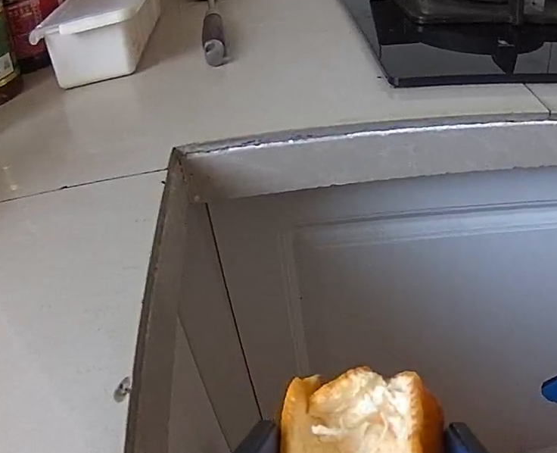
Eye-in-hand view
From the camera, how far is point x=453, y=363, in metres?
About 0.668 metres

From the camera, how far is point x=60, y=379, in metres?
About 0.254 metres

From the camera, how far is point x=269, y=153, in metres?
About 0.426 metres

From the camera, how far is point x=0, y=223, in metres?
About 0.374 metres

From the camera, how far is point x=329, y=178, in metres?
About 0.445 metres

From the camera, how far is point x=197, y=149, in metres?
About 0.421 metres

